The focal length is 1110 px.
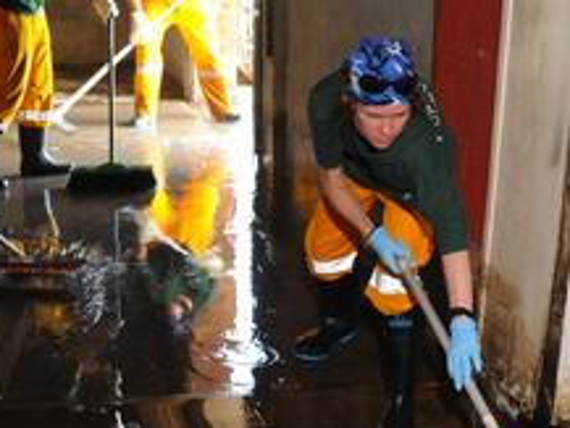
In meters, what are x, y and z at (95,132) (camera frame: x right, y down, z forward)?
(-1.36, -0.59, 7.87)

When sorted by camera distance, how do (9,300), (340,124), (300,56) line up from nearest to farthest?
(340,124) < (9,300) < (300,56)

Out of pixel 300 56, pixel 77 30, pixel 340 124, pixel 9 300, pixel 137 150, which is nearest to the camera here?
pixel 340 124

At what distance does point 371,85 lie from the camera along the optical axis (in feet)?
9.55

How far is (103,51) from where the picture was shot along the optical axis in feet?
37.4

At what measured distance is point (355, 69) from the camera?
2.96 metres

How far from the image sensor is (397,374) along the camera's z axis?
326 centimetres

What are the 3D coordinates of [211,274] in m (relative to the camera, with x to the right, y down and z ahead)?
(-0.32, 0.26, 4.79)

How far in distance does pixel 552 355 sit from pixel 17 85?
12.4ft

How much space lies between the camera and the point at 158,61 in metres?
7.74

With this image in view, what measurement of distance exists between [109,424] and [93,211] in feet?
8.51

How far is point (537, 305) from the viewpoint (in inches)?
132

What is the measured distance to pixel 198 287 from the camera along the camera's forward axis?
15.1ft

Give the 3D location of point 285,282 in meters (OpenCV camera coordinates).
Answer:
(-0.01, 0.29, 4.70)

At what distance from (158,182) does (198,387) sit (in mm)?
2926

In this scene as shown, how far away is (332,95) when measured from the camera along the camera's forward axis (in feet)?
11.0

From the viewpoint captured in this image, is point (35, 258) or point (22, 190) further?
point (22, 190)

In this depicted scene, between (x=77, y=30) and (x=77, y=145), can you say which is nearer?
(x=77, y=145)

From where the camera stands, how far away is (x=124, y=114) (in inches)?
333

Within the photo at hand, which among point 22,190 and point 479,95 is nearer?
point 479,95

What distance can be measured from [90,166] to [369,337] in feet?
9.51

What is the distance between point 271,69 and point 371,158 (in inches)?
126

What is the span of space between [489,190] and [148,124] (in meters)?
4.59
